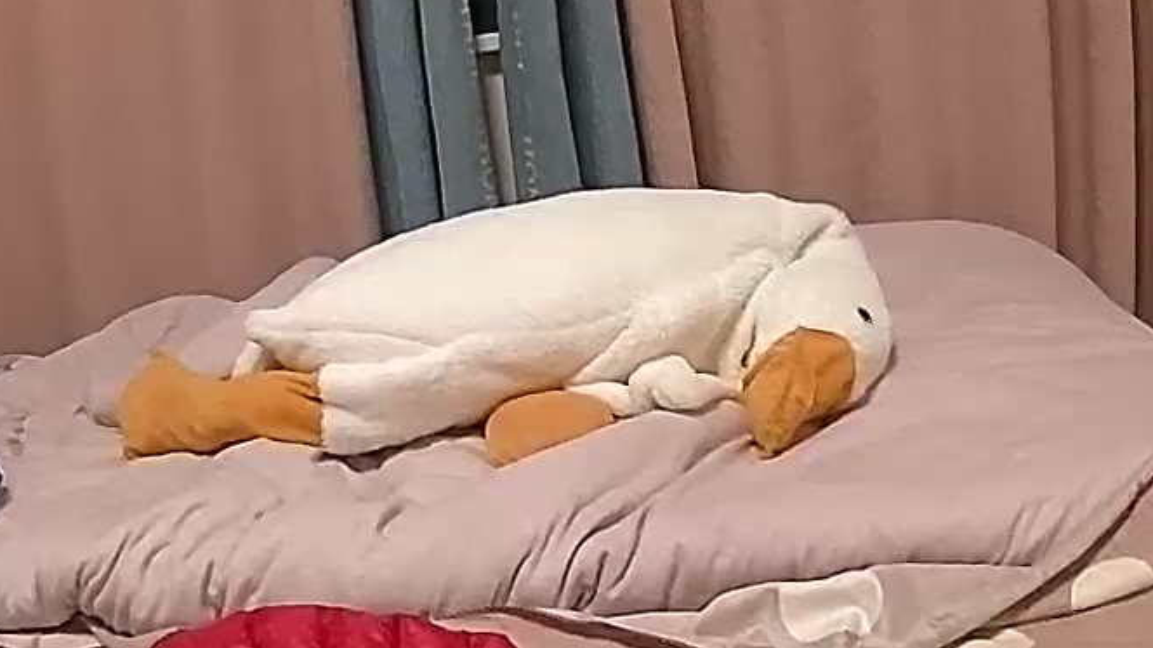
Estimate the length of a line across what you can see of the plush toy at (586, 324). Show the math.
Actual span: about 54.1 cm
Endpoints: (246, 334), (887, 317)
Span in the image = sqrt((887 - 246)^2 + (334 - 317)^2) = 641 px
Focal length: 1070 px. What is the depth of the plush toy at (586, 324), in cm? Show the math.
Distance = focal length * actual span / span in the image = 1070 * 54.1 / 641 = 90.3 cm
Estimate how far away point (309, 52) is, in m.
1.312
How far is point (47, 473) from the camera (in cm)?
92.1
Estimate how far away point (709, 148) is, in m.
1.355
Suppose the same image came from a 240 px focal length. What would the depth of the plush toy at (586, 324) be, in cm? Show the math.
Distance = focal length * actual span / span in the image = 240 * 54.1 / 641 = 20.3 cm
